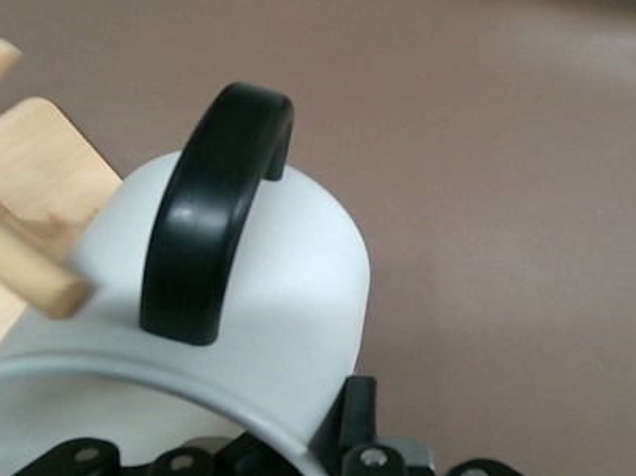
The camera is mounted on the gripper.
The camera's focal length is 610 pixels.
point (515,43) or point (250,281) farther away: point (515,43)
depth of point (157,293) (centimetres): 11.8
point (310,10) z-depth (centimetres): 51.9
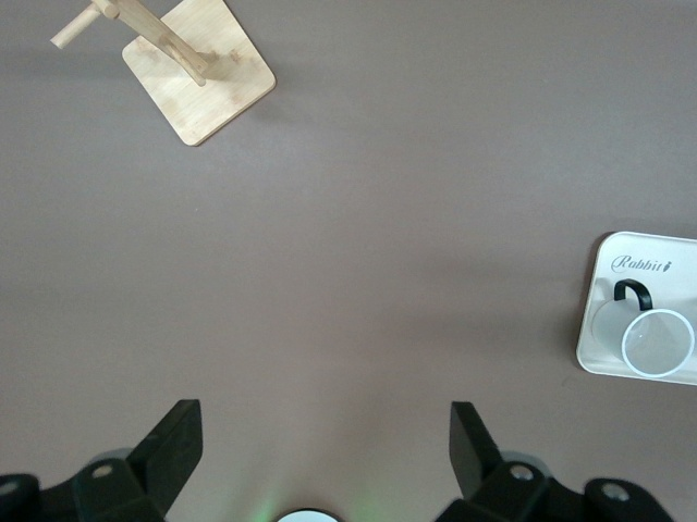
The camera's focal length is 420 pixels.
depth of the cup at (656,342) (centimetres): 59.5
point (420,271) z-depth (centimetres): 63.8
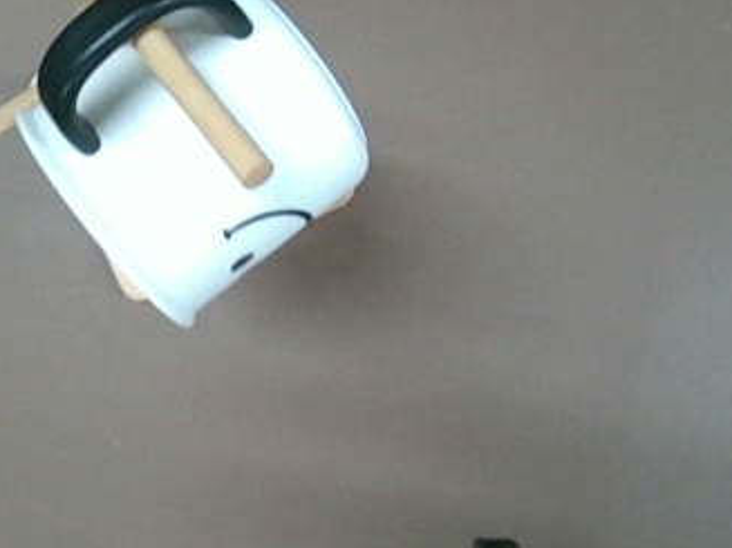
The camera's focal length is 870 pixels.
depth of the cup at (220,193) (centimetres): 26.5
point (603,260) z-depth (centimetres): 57.0
